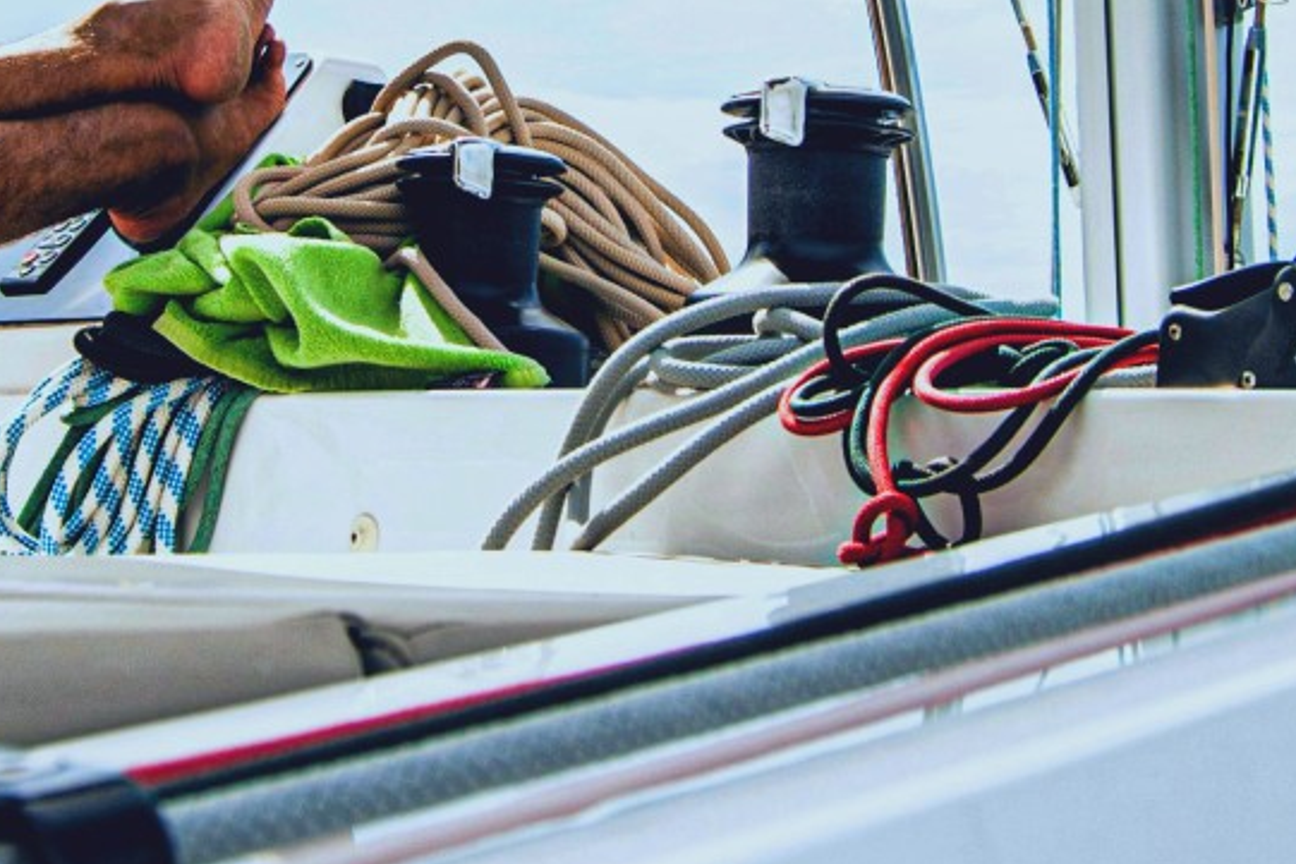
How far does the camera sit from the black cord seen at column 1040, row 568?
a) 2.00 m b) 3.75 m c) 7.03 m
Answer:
a
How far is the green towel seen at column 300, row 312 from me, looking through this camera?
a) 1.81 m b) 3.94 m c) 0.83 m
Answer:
b
